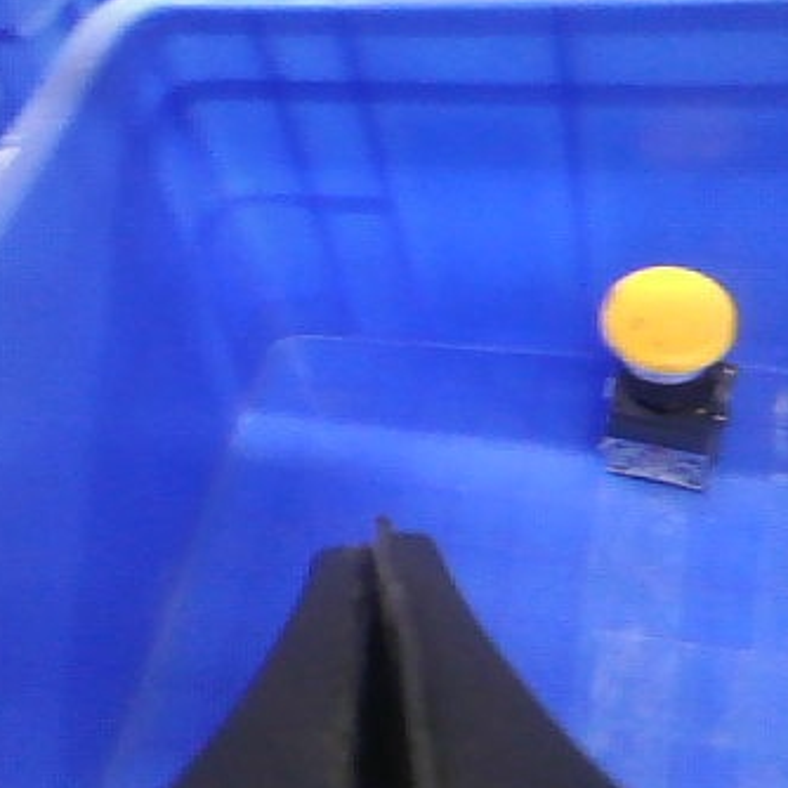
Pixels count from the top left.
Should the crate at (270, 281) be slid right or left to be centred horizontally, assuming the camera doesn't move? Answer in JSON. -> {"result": "right"}
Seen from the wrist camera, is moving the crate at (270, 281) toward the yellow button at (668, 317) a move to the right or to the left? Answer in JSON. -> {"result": "right"}
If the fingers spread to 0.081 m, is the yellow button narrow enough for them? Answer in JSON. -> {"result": true}
